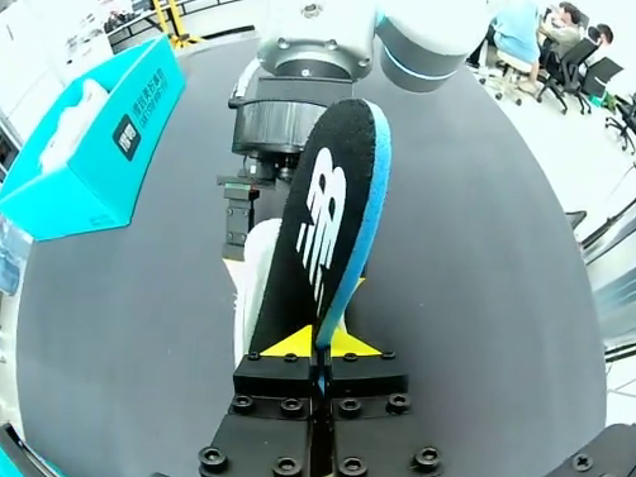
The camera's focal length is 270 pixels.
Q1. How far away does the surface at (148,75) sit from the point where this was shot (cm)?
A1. Around 32.5 centimeters

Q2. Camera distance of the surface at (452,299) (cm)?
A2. Around 25.4 centimeters

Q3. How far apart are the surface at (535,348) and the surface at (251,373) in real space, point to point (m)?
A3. Around 0.320 meters

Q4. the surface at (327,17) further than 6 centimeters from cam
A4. Yes

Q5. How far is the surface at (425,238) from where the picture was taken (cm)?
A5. Around 28.7 centimeters

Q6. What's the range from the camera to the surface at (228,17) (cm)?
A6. Around 197.9 centimeters

